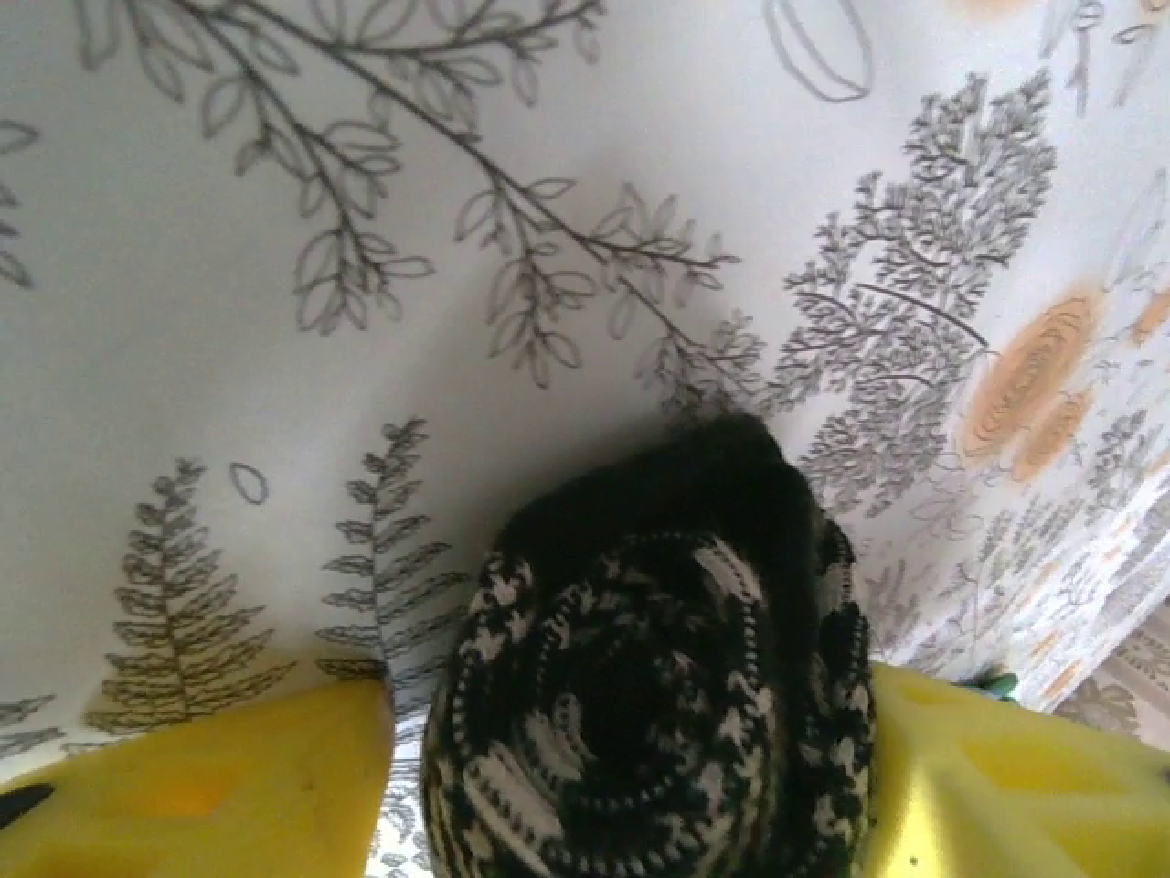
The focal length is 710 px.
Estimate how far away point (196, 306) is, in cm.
5.3
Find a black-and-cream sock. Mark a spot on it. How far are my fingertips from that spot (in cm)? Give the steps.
Where the fingertips would meet: at (604, 700), depth: about 9.4 cm
Black-and-cream sock: at (640, 695), depth: about 7.6 cm
Ahead = object depth - fingertip depth = 7.6 - 9.4 = -1.8 cm
Right of the fingertips: about 0.4 cm
Down from the fingertips: about -0.7 cm
Straight-line distance = sqrt(ahead^2 + right^2 + down^2) = sqrt((-1.8)^2 + 0.4^2 + (-0.7)^2) = 2.0 cm
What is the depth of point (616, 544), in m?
0.084
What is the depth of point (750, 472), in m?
0.091
